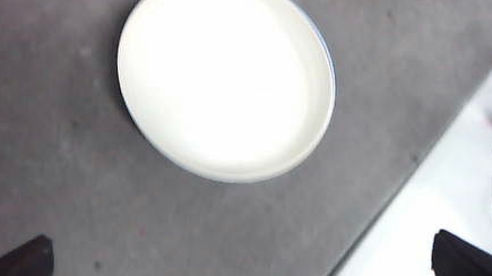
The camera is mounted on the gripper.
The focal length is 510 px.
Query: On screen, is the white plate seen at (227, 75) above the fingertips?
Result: Yes.
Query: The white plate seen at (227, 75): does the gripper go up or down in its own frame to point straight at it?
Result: Move the gripper down.
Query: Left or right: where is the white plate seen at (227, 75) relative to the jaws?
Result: Left, that's it.
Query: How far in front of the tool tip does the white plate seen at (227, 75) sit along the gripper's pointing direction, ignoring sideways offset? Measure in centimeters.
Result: 36.7 centimeters.
